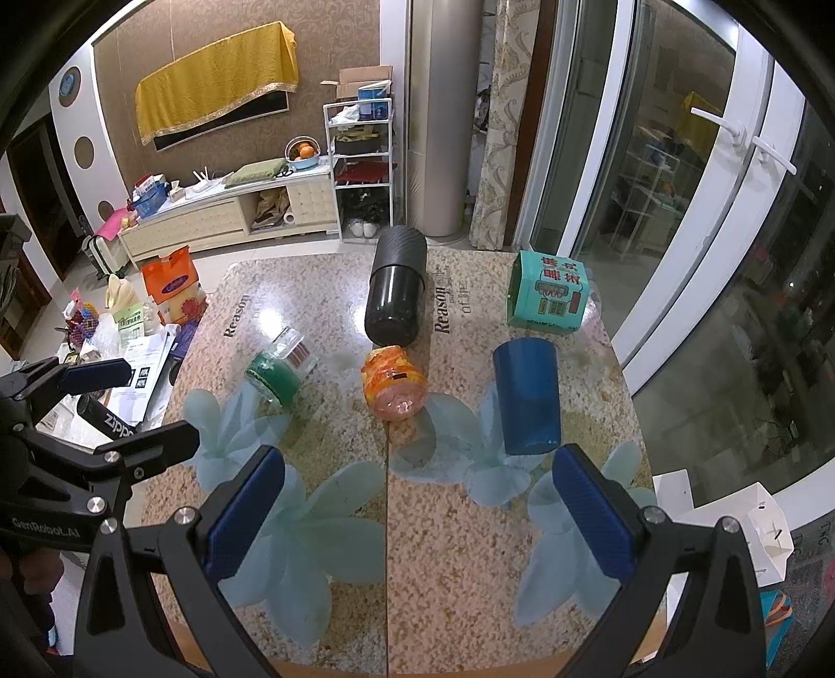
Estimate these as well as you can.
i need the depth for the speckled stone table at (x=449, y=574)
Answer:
26.3 centimeters.
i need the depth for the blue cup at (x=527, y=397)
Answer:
31.4 centimeters.
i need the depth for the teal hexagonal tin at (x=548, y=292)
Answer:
36.8 centimeters.
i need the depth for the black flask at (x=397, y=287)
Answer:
38.6 centimeters.
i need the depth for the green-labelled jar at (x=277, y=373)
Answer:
32.6 centimeters.
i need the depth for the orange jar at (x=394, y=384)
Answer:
31.4 centimeters.
